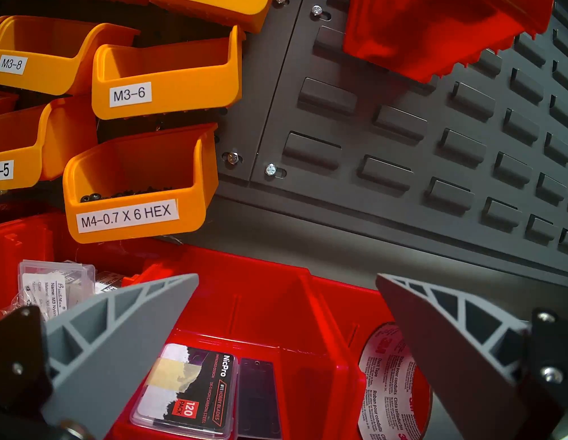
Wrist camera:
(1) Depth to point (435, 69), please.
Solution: 19.5 cm.
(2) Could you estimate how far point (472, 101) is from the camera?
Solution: 24.9 cm.
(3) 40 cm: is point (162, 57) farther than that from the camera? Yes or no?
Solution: No.
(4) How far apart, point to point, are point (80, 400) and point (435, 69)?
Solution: 26.9 cm.
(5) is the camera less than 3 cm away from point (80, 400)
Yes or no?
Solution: No.
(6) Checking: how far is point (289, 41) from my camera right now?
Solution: 22.5 cm.
